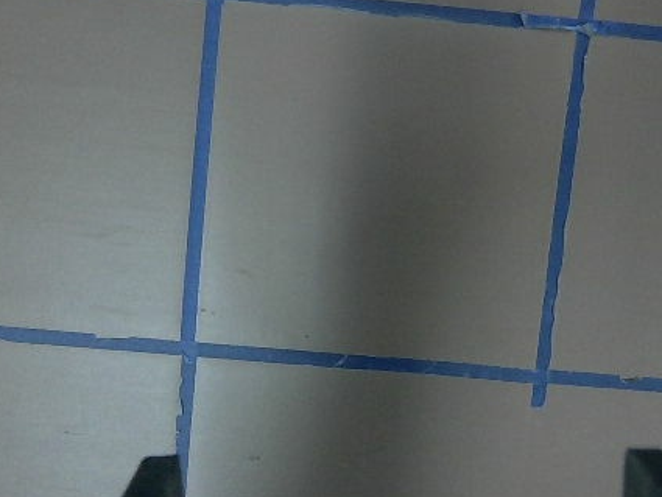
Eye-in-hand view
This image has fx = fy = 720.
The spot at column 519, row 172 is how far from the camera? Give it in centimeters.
Somewhere near 48.5 cm.
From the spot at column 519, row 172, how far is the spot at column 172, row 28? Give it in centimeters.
Roughly 25.0 cm in a straight line.
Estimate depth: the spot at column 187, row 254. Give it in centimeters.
Roughly 49.1 cm from the viewpoint.
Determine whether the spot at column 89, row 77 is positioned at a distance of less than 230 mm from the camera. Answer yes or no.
No.
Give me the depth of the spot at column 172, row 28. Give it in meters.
The camera is 0.470 m from the spot at column 172, row 28.
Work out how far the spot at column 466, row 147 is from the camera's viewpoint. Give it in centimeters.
Maybe 48.2 cm.
